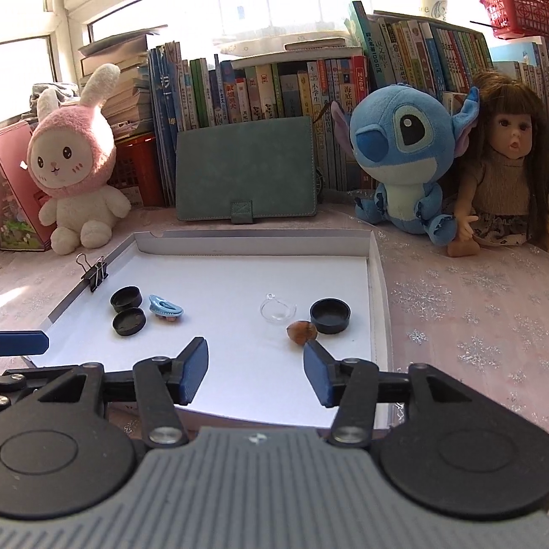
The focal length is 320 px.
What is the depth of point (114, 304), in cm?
30.1
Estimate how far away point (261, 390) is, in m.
0.213
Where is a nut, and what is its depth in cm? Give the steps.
Position in the image: (302, 332)
Edge pixels: (289, 338), (314, 325)
Span in the image = √((314 − 289)² + (338 − 325)²) = 28 px
Actual span ≈ 2.2 cm
Depth = focal length × actual span / span in the image = 320 × 2.2 / 28 = 25.1 cm
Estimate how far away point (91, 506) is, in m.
0.034
